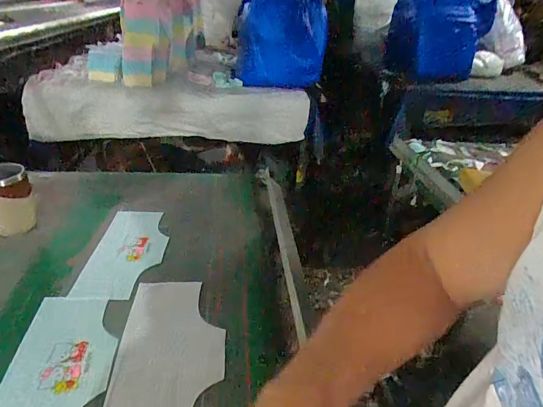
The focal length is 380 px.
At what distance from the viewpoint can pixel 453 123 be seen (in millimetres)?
2185

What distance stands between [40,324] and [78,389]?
0.146m

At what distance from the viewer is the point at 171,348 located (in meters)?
0.572

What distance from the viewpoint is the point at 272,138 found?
196.4 centimetres

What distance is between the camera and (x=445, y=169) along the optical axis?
122.5cm

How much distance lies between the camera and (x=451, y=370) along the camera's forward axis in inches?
15.19

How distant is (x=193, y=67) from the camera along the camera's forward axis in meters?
2.192

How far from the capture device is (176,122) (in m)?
1.828

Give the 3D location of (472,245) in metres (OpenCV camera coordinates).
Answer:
(0.215, 0.045, 0.402)

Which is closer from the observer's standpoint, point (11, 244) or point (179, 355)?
point (179, 355)

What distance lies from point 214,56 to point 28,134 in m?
1.182

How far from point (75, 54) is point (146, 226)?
1805mm

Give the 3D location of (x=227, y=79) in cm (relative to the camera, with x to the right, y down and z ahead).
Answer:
(-23.3, -65.4, 197.5)

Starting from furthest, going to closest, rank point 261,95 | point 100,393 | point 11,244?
point 261,95, point 11,244, point 100,393

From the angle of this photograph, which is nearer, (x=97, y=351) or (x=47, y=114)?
(x=97, y=351)

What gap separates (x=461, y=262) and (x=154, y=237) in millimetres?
607

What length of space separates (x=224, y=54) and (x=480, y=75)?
1.711m

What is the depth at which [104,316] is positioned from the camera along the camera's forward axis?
2.049 feet

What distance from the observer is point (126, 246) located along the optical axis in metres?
0.764

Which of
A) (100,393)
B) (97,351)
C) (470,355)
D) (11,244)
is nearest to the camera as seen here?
(470,355)

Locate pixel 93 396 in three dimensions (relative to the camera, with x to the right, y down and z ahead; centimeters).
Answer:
(-23.2, 25.1, 49.8)

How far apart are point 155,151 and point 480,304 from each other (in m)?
2.118
